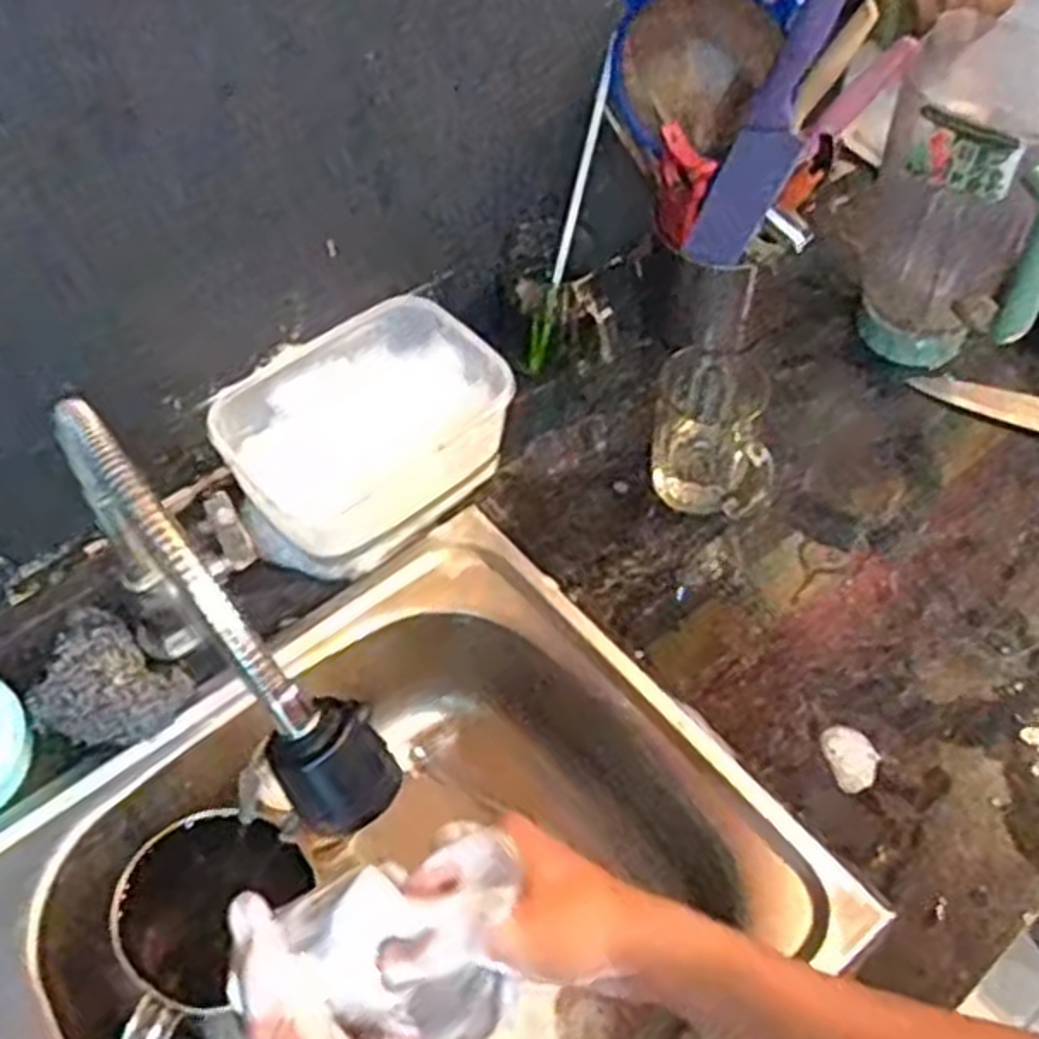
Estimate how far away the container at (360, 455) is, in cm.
81.0
